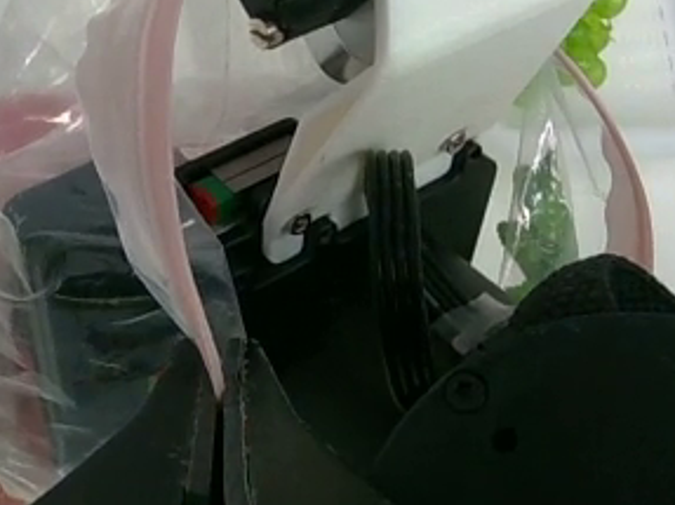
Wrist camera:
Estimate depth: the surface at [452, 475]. around 9.9 centimeters
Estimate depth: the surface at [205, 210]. around 15.9 centimeters
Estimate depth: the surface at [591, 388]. around 9.7 centimeters
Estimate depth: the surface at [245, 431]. around 10.2 centimeters
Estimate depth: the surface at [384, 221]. around 15.8 centimeters
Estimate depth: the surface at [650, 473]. around 9.4 centimeters
